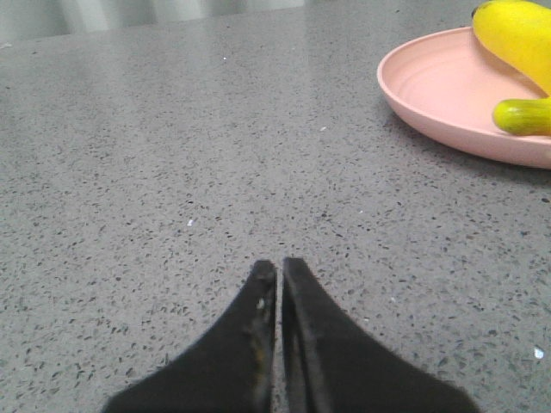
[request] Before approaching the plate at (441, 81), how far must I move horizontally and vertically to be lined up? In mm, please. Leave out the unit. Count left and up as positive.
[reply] [-128, +35]
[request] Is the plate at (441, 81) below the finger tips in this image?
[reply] no
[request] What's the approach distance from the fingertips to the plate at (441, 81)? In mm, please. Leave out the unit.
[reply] 231
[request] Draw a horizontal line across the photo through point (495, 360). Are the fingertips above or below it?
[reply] above
